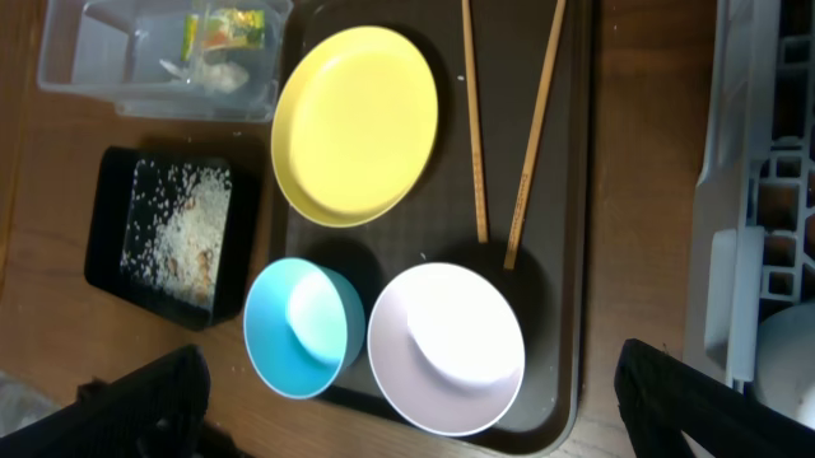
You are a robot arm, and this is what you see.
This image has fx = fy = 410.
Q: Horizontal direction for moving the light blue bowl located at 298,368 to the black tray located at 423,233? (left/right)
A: Right
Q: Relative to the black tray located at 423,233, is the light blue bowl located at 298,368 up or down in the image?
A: Down
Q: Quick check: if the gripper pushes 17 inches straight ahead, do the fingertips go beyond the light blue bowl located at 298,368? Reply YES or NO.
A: YES
